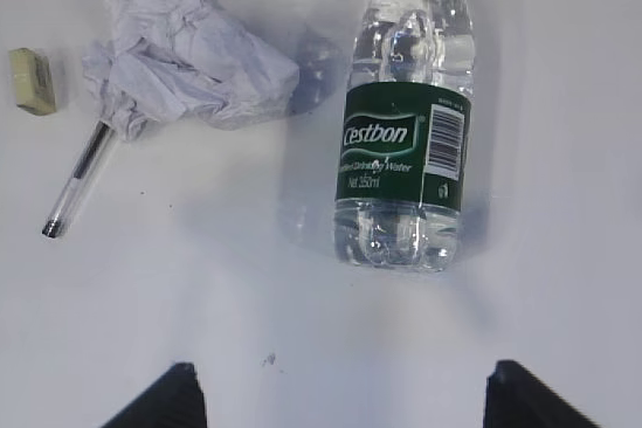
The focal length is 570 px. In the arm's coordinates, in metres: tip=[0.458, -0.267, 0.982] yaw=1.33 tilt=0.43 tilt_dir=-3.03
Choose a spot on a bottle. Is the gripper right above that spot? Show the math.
Bottle: at (409, 94)
Spot straight below the gripper: (390, 296)
Error right in the image ≈ 0.012 m
Error up in the image ≈ 0.096 m
Image right, in the arm's axes = (cos(yaw), sin(yaw)) = (cos(1.33), sin(1.33)) = (0.238, 0.971)
Image up, in the arm's axes = (-sin(yaw), cos(yaw)) = (-0.971, 0.238)
Move = error right × image right + error up × image up = 0.012 × (0.238, 0.971) + 0.096 × (-0.971, 0.238) = (-0.090, 0.035) m
Target = tip + move = (0.458, -0.267) + (-0.090, 0.035) = (0.368, -0.232) m
Distance to move = √((-0.090)² + 0.035²) = 0.097 m
Lined up (within 0.02 m)? 0.097 ≥ 0.02, so no
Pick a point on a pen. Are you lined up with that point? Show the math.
Pen: at (59, 221)
Spot straight below the gripper: (390, 296)
Error right in the image ≈ -0.193 m
Error up in the image ≈ 0.043 m
Image right, in the arm's axes = (cos(yaw), sin(yaw)) = (cos(1.33), sin(1.33)) = (0.238, 0.971)
Image up, in the arm's axes = (-sin(yaw), cos(yaw)) = (-0.971, 0.238)
Move = error right × image right + error up × image up = -0.193 × (0.238, 0.971) + 0.043 × (-0.971, 0.238) = (-0.088, -0.177) m
Target = tip + move = (0.458, -0.267) + (-0.088, -0.177) = (0.370, -0.444) m
Distance to move = √((-0.088)² + (-0.177)²) = 0.198 m
Lined up (within 0.02 m)? 0.198 ≥ 0.02, so no
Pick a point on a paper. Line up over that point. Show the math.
Paper: at (178, 59)
Spot straight below the gripper: (390, 296)
Error right in the image ≈ -0.107 m
Error up in the image ≈ 0.124 m
Image right, in the arm's axes = (cos(yaw), sin(yaw)) = (cos(1.33), sin(1.33)) = (0.238, 0.971)
Image up, in the arm's axes = (-sin(yaw), cos(yaw)) = (-0.971, 0.238)
Move = error right × image right + error up × image up = -0.107 × (0.238, 0.971) + 0.124 × (-0.971, 0.238) = (-0.146, -0.074) m
Target = tip + move = (0.458, -0.267) + (-0.146, -0.074) = (0.312, -0.341) m
Distance to move = √((-0.146)² + (-0.074)²) = 0.164 m
Lined up before the move (within 0.02 m)? 0.164 ≥ 0.02, so no
